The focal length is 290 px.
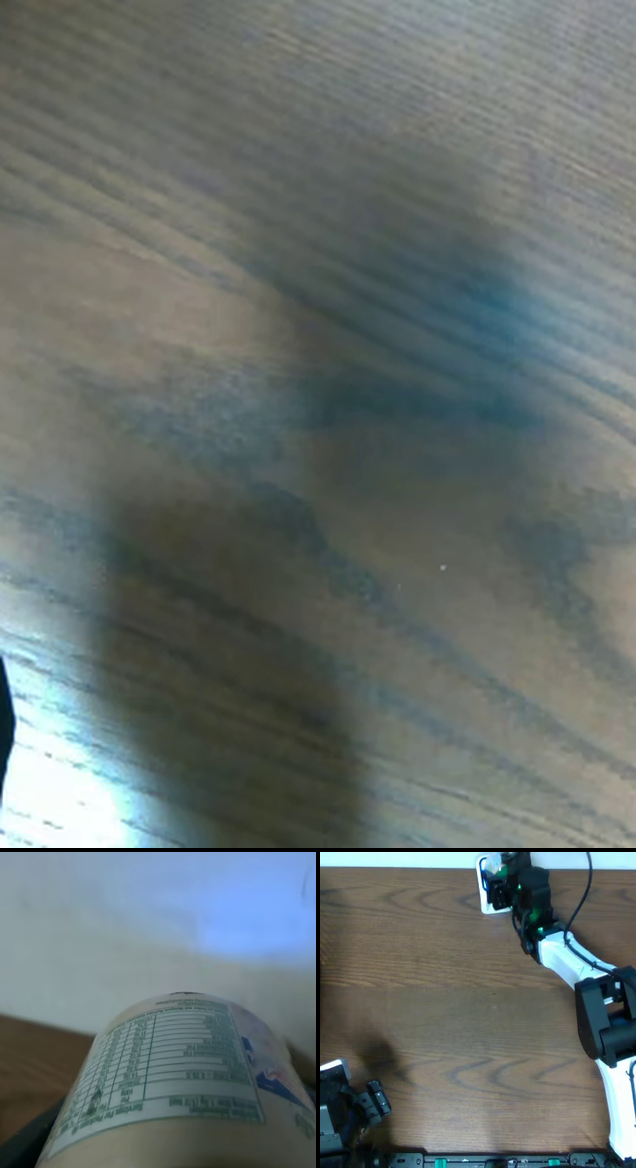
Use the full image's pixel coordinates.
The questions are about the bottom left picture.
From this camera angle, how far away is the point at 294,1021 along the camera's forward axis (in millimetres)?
198

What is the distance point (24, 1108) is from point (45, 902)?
17.8 cm

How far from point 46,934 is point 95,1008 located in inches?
3.19

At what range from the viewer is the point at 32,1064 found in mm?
303

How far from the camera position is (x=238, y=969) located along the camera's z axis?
19.0 cm

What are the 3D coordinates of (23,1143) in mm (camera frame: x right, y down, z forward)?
(-30, 29, 65)

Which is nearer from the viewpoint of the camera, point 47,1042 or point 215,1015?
point 215,1015

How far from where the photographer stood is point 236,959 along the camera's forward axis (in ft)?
0.607

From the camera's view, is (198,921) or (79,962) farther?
(79,962)

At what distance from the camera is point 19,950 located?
0.274 m

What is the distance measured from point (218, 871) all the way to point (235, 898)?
0.057ft

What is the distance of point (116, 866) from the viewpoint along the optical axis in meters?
0.176

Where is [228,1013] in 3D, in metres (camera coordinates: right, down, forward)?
(0.021, 0.001, 0.083)

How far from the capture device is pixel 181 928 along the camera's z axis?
0.187 metres

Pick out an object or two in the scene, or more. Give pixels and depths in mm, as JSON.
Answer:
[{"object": "pale wall", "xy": [166, 905], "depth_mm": 180}]

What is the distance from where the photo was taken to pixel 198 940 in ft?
0.615

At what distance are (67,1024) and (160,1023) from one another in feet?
0.897

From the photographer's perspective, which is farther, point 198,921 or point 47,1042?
point 47,1042
